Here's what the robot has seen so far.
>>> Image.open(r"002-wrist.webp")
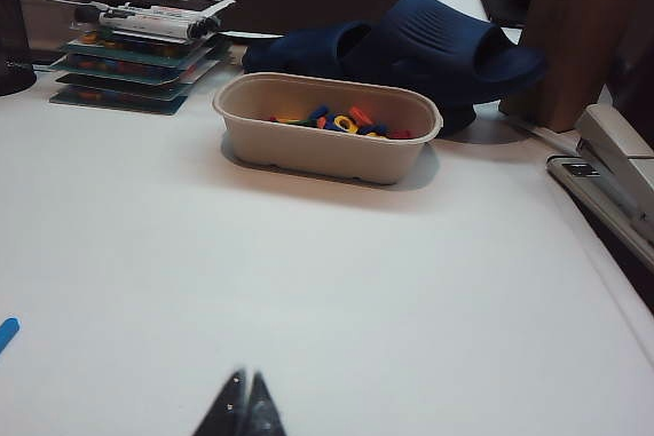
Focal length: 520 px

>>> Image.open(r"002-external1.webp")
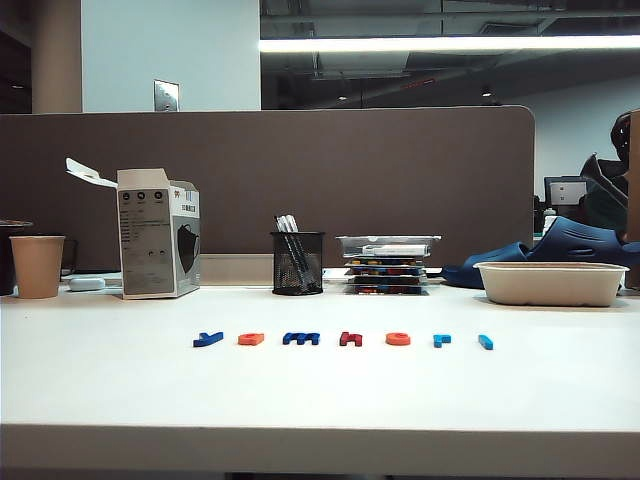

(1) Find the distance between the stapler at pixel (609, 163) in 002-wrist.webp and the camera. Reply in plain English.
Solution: I'd estimate 400mm.
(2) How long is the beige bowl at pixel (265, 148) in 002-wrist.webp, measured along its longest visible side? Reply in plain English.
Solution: Approximately 167mm.
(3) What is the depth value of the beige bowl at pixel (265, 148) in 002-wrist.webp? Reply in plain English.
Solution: Its depth is about 425mm.
